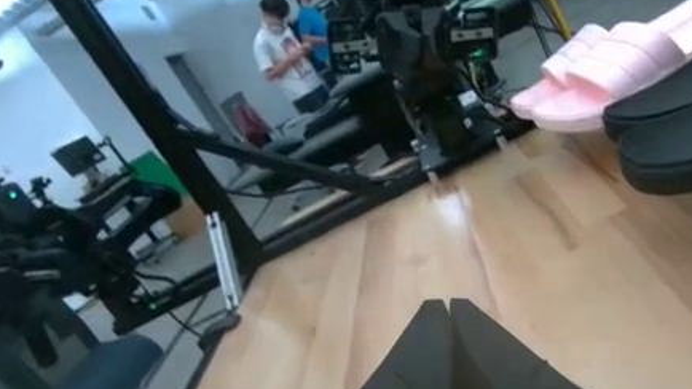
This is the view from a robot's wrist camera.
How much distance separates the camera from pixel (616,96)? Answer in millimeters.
Pixel (616,96) sits about 453 millimetres away.

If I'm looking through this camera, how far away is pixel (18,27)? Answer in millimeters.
Maybe 4656 millimetres.

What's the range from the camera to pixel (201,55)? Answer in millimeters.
About 4723 millimetres from the camera.

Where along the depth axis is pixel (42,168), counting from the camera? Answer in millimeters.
Estimated at 4635 millimetres.

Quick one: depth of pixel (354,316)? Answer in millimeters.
About 511 millimetres from the camera.

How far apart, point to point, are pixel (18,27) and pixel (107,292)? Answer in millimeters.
Straight line: 4670 millimetres.

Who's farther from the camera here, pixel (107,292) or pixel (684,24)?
Pixel (107,292) lies farther out.

